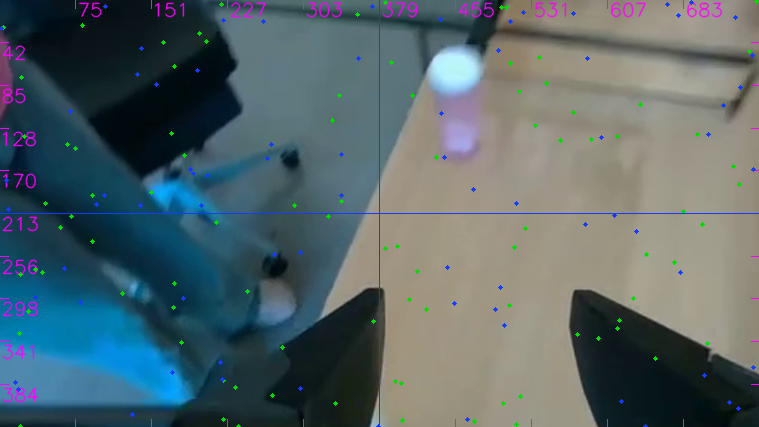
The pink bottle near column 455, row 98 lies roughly 6.5 inches from the fingertips.
